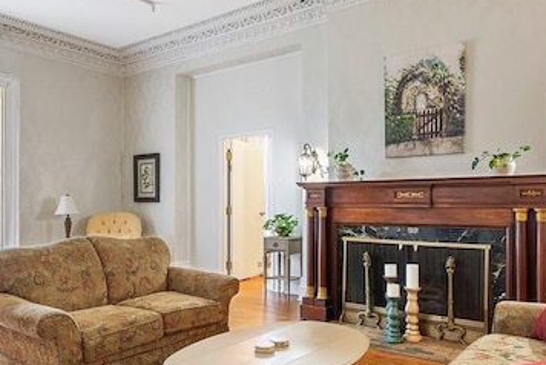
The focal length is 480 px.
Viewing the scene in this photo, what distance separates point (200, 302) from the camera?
338 centimetres

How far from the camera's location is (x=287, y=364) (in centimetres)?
224

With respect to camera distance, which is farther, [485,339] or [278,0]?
[278,0]

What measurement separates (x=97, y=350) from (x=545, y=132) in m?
3.69

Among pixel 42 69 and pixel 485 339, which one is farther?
pixel 42 69

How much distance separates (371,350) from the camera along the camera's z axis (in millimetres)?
3811

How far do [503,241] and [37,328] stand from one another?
3.38 meters

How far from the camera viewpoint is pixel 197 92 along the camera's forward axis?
24.1ft

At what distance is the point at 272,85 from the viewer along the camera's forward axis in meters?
6.36

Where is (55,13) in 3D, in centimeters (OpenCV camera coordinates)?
(-270, -210, 614)

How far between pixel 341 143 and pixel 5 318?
3493 mm

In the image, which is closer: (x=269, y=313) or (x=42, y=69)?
(x=269, y=313)

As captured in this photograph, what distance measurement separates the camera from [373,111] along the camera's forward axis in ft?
16.0

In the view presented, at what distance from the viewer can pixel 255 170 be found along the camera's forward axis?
7.71 m

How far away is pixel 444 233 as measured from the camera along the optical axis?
4149 mm

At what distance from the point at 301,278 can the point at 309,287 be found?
1052 mm

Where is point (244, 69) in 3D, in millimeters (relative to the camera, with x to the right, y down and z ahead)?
(-387, -1526, 6692)

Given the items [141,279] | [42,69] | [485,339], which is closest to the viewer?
[485,339]

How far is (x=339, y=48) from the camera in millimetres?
5162

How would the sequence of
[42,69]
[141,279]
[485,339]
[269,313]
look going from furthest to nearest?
[42,69], [269,313], [141,279], [485,339]

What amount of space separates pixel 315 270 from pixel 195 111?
140 inches

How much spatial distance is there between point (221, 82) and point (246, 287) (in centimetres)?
294

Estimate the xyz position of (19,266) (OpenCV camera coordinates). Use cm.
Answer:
(-163, 54, 308)
